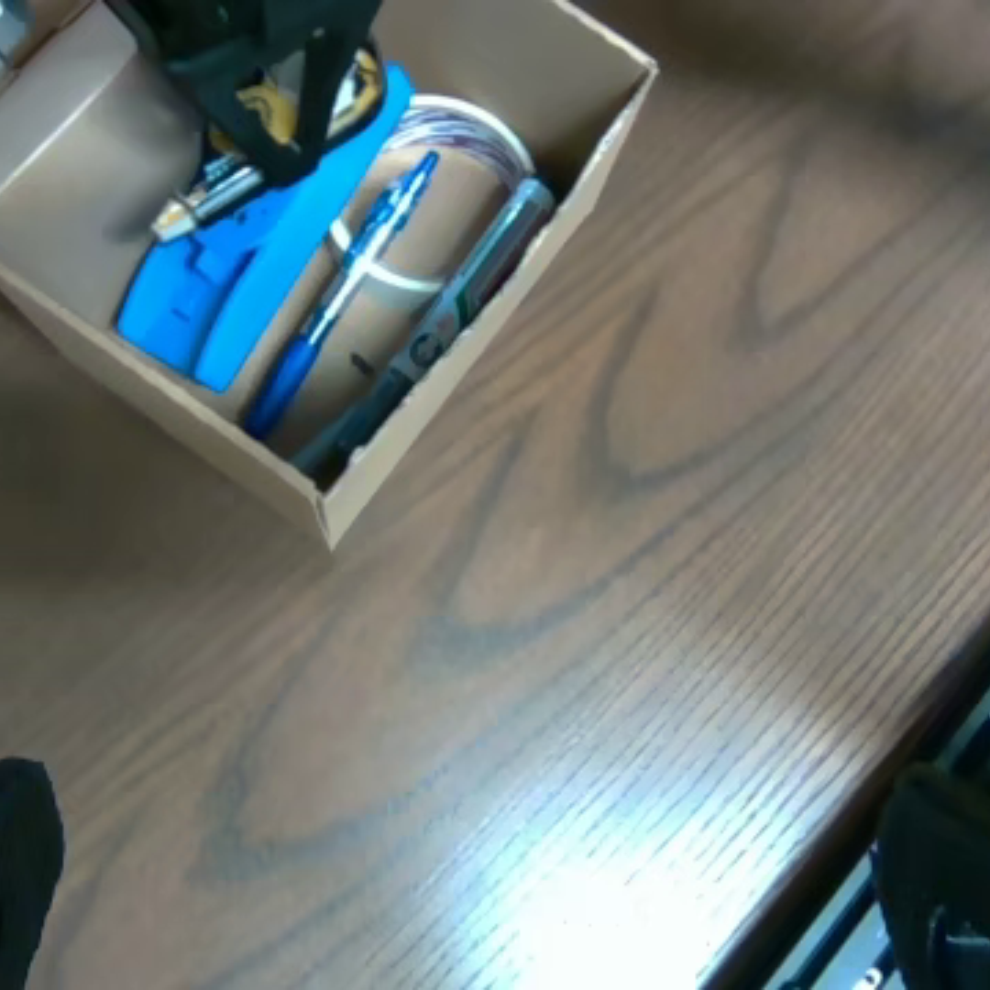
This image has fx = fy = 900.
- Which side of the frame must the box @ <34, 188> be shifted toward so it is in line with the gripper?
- Right
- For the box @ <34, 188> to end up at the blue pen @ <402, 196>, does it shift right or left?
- Right
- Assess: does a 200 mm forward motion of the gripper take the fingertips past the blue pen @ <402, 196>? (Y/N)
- N
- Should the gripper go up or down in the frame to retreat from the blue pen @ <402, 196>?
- Down
